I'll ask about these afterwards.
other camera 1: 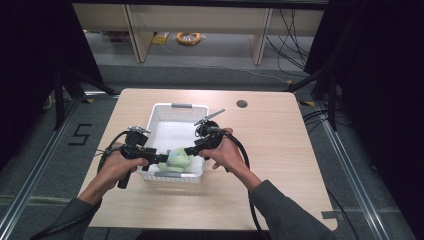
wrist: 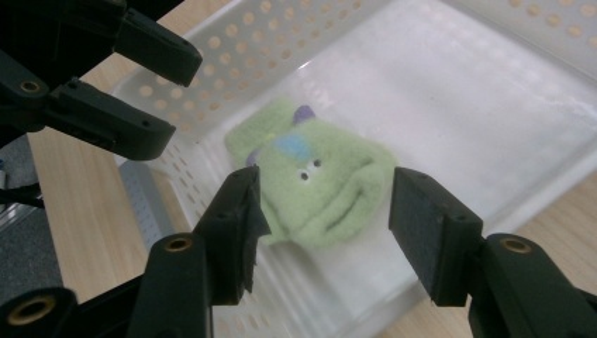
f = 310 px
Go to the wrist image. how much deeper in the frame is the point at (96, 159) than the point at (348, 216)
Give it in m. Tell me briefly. Around 0.132 meters, I think.
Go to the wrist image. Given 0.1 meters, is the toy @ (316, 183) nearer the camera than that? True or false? False.
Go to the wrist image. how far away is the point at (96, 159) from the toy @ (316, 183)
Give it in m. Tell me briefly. It's about 0.243 meters.
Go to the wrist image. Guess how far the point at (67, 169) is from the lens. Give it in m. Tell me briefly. That's 0.305 meters.
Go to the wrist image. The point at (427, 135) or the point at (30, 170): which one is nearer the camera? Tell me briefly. Closer: the point at (427, 135)
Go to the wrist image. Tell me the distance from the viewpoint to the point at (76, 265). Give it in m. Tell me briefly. Depth: 0.255 meters.
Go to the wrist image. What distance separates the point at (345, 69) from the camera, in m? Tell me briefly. It's 0.263 meters away.
